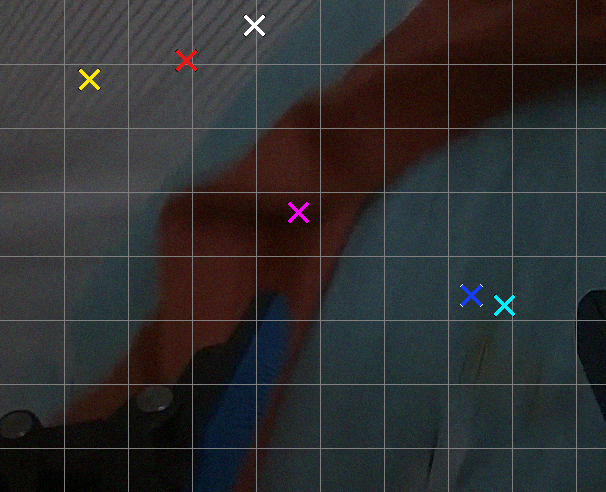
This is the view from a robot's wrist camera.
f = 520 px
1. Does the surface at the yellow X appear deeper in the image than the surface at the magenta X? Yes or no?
yes
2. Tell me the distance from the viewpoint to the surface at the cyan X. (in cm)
17.3 centimeters
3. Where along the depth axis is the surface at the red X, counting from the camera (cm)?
35.3 centimeters
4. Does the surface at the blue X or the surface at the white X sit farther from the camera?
the surface at the white X
